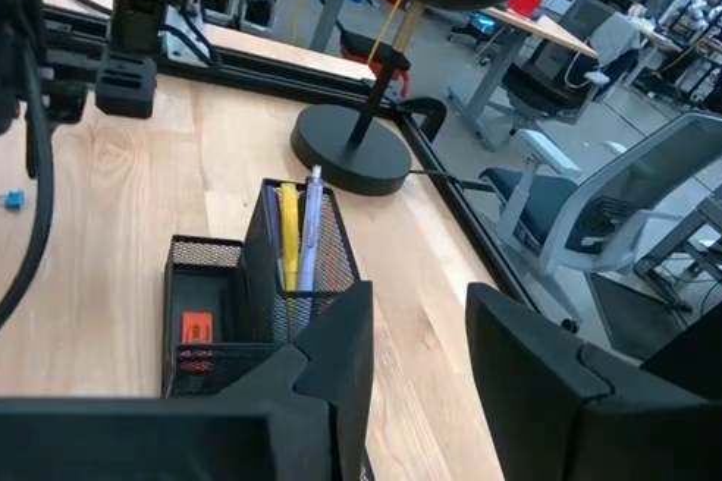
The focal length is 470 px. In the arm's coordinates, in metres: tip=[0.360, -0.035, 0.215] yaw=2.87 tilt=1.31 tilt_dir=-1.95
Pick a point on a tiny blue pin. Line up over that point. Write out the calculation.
Tiny blue pin: at (11, 201)
Going straight down, the gripper lands: below the picture
Error right in the picture ≈ -0.215 m
Error up in the picture ≈ 0.207 m
Picture right, in the arm's axes = (cos(yaw), sin(yaw)) = (cos(2.87), sin(2.87)) = (-0.963, 0.268)
Picture up, in the arm's axes = (-sin(yaw), cos(yaw)) = (-0.268, -0.963)
Move = error right × picture right + error up × picture up = -0.215 × (-0.963, 0.268) + 0.207 × (-0.268, -0.963) = (0.152, -0.257) m
Target = tip + move = (0.360, -0.035) + (0.152, -0.257) = (0.512, -0.292) m
Length of the move = √(0.152² + (-0.257)²) = 0.299 m
Lined up already (within 0.02 m)? 0.299 ≥ 0.02, so no
